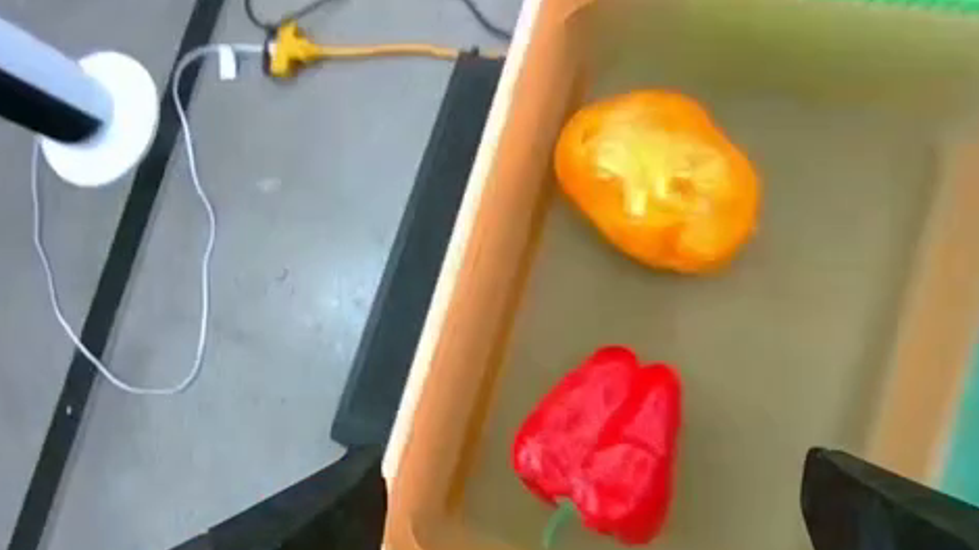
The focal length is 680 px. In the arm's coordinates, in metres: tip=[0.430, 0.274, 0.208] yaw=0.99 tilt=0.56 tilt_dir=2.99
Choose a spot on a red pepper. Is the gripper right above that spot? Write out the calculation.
Red pepper: pixel (598, 446)
Spot straight below the gripper: (667, 468)
Offset right in the picture ≈ -0.024 m
Offset up in the picture ≈ 0.008 m
Picture right, in the arm's axes = (cos(yaw), sin(yaw)) = (cos(0.99), sin(0.99)) = (0.549, 0.836)
Picture up, in the arm's axes = (-sin(yaw), cos(yaw)) = (-0.836, 0.549)
Move = offset right · picture right + offset up · picture up = -0.024 · (0.549, 0.836) + 0.008 · (-0.836, 0.549) = (-0.020, -0.016) m
Target = tip + move = (0.430, 0.274) + (-0.020, -0.016) = (0.410, 0.258) m
Distance to move = √((-0.020)² + (-0.016)²) = 0.026 m
Lined up (within 0.02 m)? 0.026 ≥ 0.02, so no
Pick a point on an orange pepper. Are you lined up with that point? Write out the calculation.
Orange pepper: pixel (659, 176)
Spot straight below the gripper: (667, 468)
Offset right in the picture ≈ 0.002 m
Offset up in the picture ≈ 0.112 m
Picture right, in the arm's axes = (cos(yaw), sin(yaw)) = (cos(0.99), sin(0.99)) = (0.549, 0.836)
Picture up, in the arm's axes = (-sin(yaw), cos(yaw)) = (-0.836, 0.549)
Move = offset right · picture right + offset up · picture up = 0.002 · (0.549, 0.836) + 0.112 · (-0.836, 0.549) = (-0.093, 0.063) m
Target = tip + move = (0.430, 0.274) + (-0.093, 0.063) = (0.337, 0.337) m
Distance to move = √((-0.093)² + 0.063²) = 0.112 m
Lined up (within 0.02 m)? 0.112 ≥ 0.02, so no
